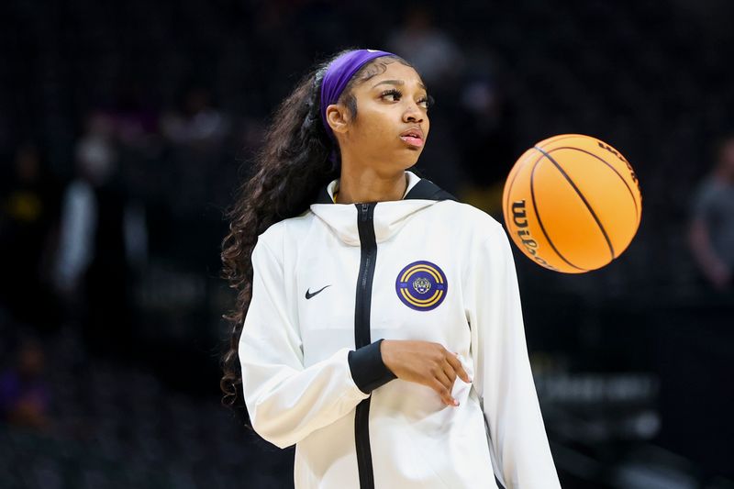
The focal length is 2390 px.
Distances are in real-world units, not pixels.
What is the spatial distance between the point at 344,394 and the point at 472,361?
485mm

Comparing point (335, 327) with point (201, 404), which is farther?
point (201, 404)

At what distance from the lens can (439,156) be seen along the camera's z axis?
21656mm

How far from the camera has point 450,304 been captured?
6371mm

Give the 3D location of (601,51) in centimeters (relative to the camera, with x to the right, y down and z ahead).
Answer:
(247, -203, 2517)

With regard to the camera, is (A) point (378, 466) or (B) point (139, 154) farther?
(B) point (139, 154)

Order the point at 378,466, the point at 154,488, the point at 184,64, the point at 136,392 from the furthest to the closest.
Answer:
the point at 184,64
the point at 136,392
the point at 154,488
the point at 378,466

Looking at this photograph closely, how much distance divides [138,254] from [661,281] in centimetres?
457

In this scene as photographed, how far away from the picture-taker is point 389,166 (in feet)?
22.3

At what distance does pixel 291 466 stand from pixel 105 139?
525cm

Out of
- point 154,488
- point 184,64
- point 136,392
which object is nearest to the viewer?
point 154,488

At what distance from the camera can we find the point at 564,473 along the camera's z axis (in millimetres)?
15937

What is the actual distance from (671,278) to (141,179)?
5.45 metres

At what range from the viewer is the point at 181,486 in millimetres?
15914

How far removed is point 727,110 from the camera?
77.3 feet

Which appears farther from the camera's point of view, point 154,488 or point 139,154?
point 139,154

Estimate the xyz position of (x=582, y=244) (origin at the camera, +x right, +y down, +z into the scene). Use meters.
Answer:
(0.64, 0.00, 7.17)

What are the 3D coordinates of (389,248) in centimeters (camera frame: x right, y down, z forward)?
(6, 1, 657)

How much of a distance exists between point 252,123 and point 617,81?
437 cm

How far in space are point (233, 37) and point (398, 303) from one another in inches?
753

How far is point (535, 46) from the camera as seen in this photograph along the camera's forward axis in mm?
25094

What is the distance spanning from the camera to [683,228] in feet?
66.2

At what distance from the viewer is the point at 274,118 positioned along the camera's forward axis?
7.84 meters
